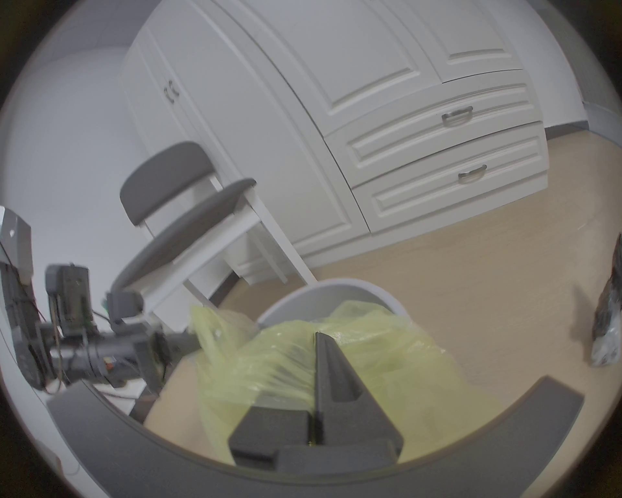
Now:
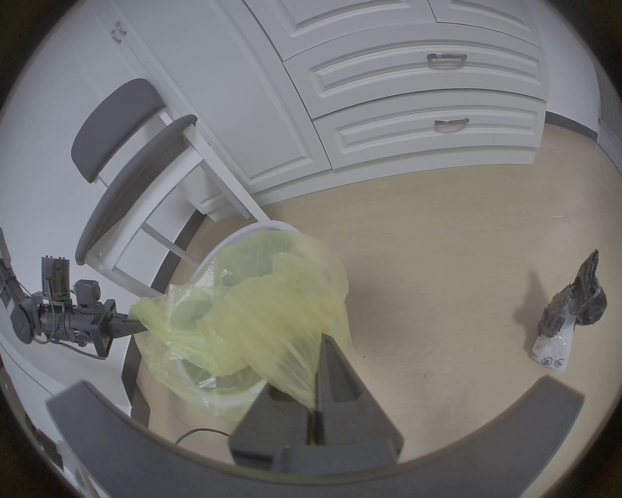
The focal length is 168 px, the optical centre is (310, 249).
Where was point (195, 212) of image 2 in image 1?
[231, 274]
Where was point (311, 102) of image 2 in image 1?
[349, 172]
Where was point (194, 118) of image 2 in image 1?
[254, 182]
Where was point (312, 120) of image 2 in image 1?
[351, 188]
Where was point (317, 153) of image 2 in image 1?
[356, 219]
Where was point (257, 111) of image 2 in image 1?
[301, 181]
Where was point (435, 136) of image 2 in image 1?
[460, 188]
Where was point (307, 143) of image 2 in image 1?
[346, 210]
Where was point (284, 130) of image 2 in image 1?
[325, 198]
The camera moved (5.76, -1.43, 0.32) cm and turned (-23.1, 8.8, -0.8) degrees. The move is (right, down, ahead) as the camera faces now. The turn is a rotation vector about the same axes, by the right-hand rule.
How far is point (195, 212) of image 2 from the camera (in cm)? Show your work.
Same point in image 1: (231, 274)
Lens distortion: too large to triangulate
Estimated depth ≈ 102.0 cm
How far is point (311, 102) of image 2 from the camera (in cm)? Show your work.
Same point in image 1: (349, 172)
Lens distortion: too large to triangulate
Estimated depth ≈ 36.9 cm
